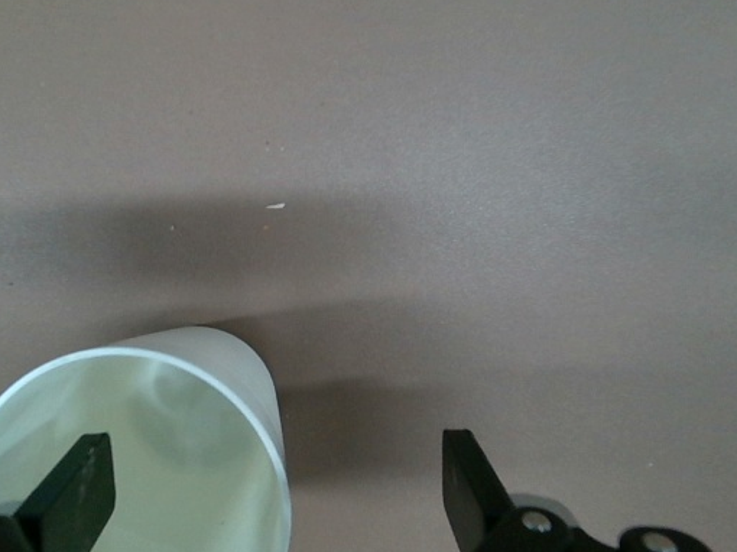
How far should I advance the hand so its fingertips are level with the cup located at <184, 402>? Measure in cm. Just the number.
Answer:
4.1
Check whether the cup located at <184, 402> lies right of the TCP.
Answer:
Nope
